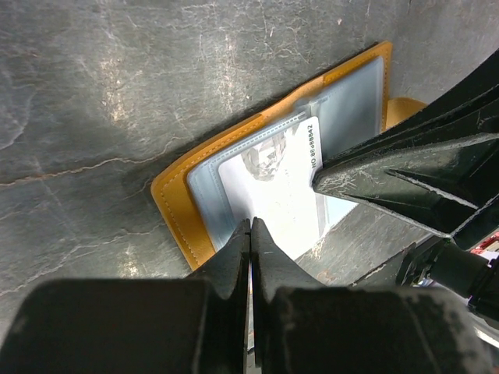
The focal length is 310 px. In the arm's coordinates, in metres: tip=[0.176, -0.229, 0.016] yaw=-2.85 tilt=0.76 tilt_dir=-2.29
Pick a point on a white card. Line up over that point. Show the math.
White card: pixel (266, 179)
Going straight down, the gripper lands at: (235, 217)
Gap right in the image ≈ 0.011 m
Gap up in the image ≈ 0.022 m
Image right, in the arm's axes = (cos(yaw), sin(yaw)) = (cos(-2.85), sin(-2.85)) = (-0.958, -0.287)
Image up, in the arm's axes = (-sin(yaw), cos(yaw)) = (0.287, -0.958)
Move = gap right × image right + gap up × image up = 0.011 × (-0.958, -0.287) + 0.022 × (0.287, -0.958) = (-0.004, -0.024) m
Goal = tip + move = (0.176, -0.229) + (-0.004, -0.024) = (0.172, -0.253) m
Length of the move = √((-0.004)² + (-0.024)²) = 0.024 m
Already lined up (within 0.02 m)? 0.024 ≥ 0.02, so no
